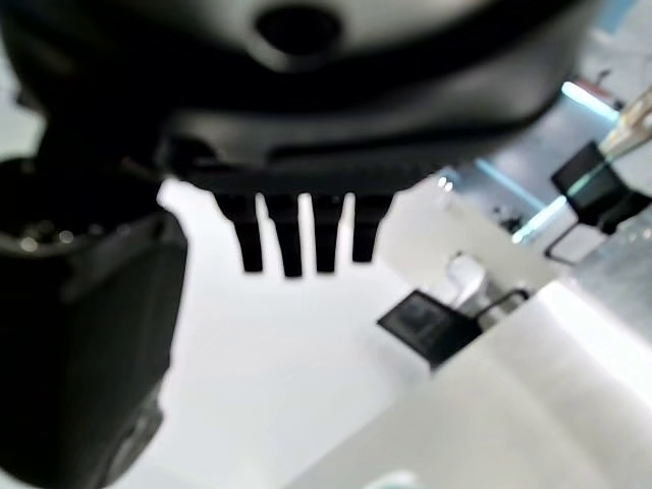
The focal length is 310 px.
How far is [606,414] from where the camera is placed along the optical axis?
23.0 centimetres

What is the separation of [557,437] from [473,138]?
1.031 feet

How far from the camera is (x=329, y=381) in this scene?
3.083 feet

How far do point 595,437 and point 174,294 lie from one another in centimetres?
30.1

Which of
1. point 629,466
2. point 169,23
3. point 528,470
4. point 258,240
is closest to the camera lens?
point 169,23

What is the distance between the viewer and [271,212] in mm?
103

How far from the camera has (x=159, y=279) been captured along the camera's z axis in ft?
0.216

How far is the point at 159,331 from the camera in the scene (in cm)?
7.0

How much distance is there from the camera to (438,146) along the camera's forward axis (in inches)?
2.12

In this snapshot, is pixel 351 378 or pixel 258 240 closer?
pixel 258 240

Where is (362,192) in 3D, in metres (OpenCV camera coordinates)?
(0.009, -0.015, 0.074)

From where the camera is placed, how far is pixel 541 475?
0.237 meters

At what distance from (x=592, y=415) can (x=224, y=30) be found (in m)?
0.341

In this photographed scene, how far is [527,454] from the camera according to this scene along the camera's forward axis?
268 mm

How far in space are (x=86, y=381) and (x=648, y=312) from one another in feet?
1.386

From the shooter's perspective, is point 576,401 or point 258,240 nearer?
point 258,240

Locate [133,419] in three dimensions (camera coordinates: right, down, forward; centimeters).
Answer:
(-4.3, 3.7, 7.0)

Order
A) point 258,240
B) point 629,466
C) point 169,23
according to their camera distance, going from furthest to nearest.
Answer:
point 629,466, point 258,240, point 169,23

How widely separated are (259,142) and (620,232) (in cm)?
46.1

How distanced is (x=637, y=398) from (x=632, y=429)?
1.20 inches

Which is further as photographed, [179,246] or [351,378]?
[351,378]

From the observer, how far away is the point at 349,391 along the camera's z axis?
956 mm

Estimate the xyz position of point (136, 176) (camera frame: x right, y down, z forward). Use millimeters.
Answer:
(-36, -15, 58)
